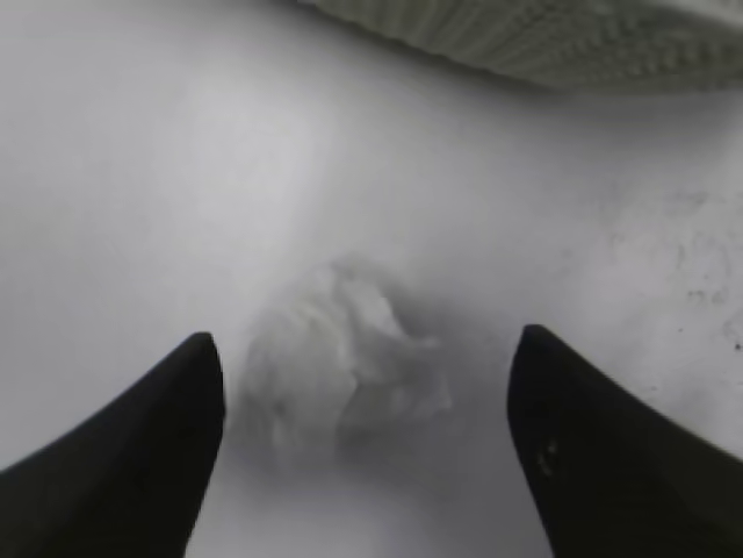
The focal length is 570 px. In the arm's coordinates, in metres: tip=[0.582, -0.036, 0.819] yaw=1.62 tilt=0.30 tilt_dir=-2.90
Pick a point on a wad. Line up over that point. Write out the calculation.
Wad: at (345, 355)
Going straight down, the gripper lands at: (375, 321)
Offset right in the picture ≈ -0.010 m
Offset up in the picture ≈ -0.011 m
Picture right, in the arm's axes = (cos(yaw), sin(yaw)) = (cos(1.62), sin(1.62)) = (-0.049, 0.999)
Picture up, in the arm's axes = (-sin(yaw), cos(yaw)) = (-0.999, -0.049)
Move = offset right × picture right + offset up × picture up = -0.010 × (-0.049, 0.999) + (-0.011) × (-0.999, -0.049) = (0.011, -0.009) m
New position = tip + move = (0.582, -0.036) + (0.011, -0.009) = (0.593, -0.045) m
Length of the move = √(0.011² + (-0.009)²) = 0.014 m
Lined up already (within 0.02 m)? 0.014 < 0.02, so yes
